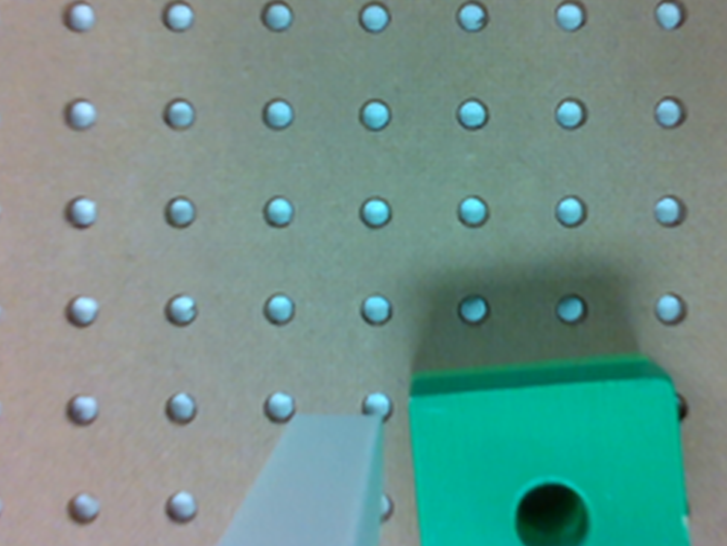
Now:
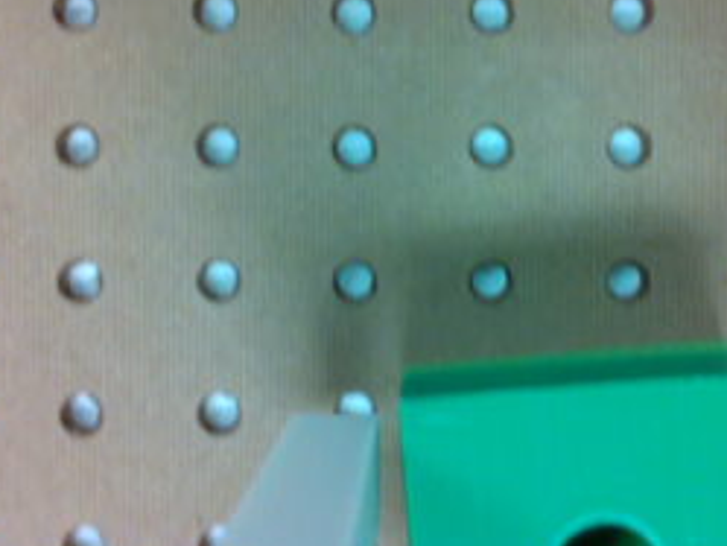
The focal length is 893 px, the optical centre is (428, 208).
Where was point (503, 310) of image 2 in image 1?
[483, 331]
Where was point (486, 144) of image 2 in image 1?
[470, 209]
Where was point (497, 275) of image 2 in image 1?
[478, 305]
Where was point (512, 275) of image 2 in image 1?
[489, 306]
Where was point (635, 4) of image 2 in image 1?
[574, 108]
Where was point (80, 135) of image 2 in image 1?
[181, 204]
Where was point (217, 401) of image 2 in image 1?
[277, 398]
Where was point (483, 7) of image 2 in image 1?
[467, 110]
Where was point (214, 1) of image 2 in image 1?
[277, 106]
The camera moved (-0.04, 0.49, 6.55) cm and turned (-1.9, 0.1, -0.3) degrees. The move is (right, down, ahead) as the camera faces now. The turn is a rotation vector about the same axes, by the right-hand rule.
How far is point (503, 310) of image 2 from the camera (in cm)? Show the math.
Match in image 1: (483, 331)
Lens distortion: small
Corrected for the turn = (483, 331) rotated by (1.9, -0.1, 0.3) degrees = (481, 301)
Disparity in x = 481 - 503 = -22 px
Pixels from centre = 481 - 428 = 53 px
Depth = (focal length * move right - pixels from centre * move ahead) / disparity = (893 * (-0.04) - 53 * 6.55) / (-22) = (-35.72 - 347.15) / (-22) = -382.87 / (-22) = 17.4 cm
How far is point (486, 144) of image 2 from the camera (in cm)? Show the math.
Match in image 1: (470, 209)
Lens distortion: small
Corrected for the turn = (470, 209) rotated by (1.9, -0.1, 0.3) degrees = (469, 180)
Disparity in y = 180 - 144 = 36 px
Pixels from centre = 180 - 208 = -28 px
Depth = (focal length * move down - pixels from centre * move ahead) / disparity = (893 * 0.49 - (-28) * 6.55) / 36 = (437.57 - (-183.4)) / 36 = 620.97 / 36 = 17.2 cm
